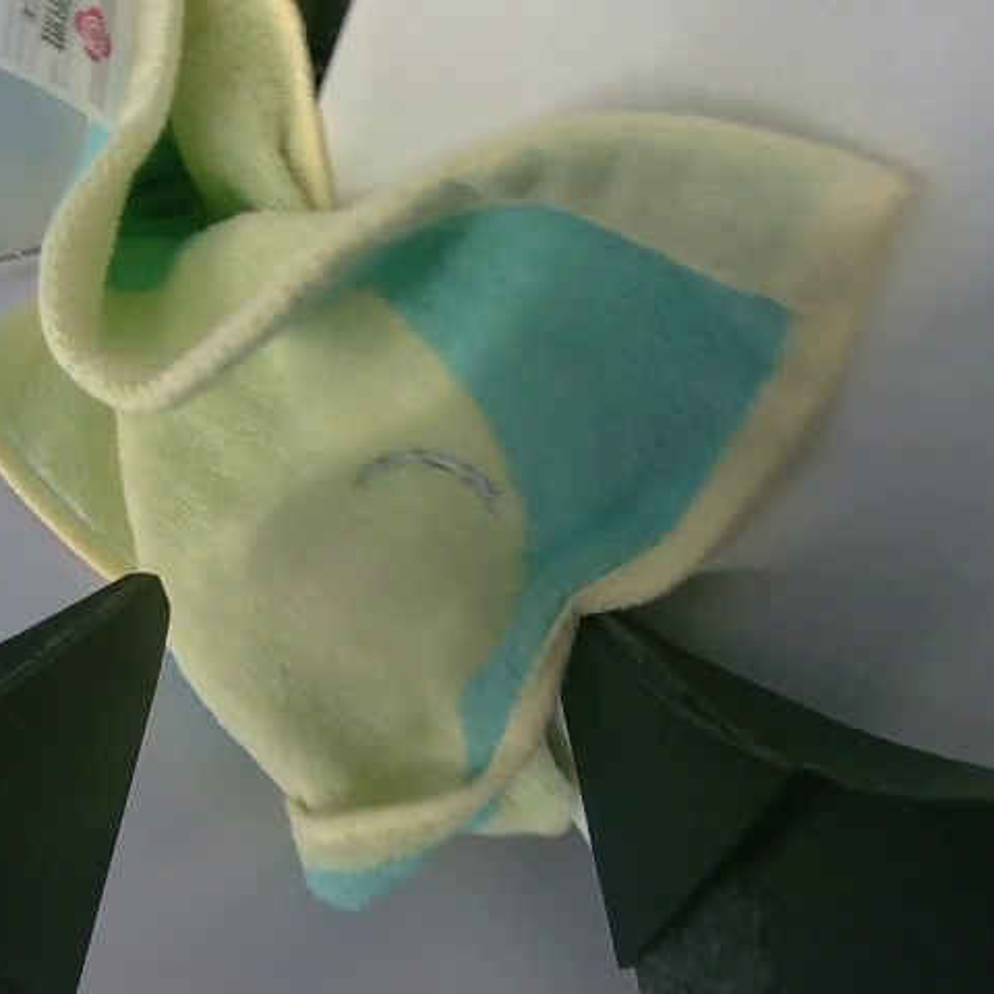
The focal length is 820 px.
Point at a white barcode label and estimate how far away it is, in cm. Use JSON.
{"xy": [69, 46], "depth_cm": 15.3}
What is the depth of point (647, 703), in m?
0.097
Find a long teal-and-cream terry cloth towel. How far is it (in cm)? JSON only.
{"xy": [404, 429], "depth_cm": 15.4}
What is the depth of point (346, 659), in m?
0.159
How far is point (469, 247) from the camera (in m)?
0.130
